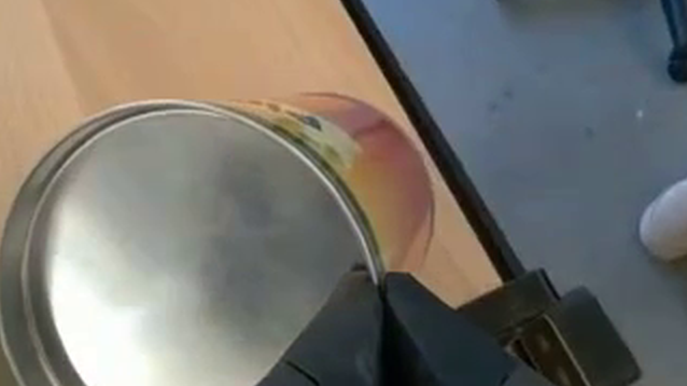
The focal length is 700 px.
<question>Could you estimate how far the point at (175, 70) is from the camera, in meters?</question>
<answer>0.263 m</answer>
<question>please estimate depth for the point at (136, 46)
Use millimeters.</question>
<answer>267 mm</answer>
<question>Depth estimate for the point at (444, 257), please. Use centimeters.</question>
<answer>23.3 cm</answer>
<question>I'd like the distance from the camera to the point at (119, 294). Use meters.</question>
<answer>0.132 m</answer>
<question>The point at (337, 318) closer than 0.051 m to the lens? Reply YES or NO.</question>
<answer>NO</answer>
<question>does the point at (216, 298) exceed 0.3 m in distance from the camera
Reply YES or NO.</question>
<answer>NO</answer>
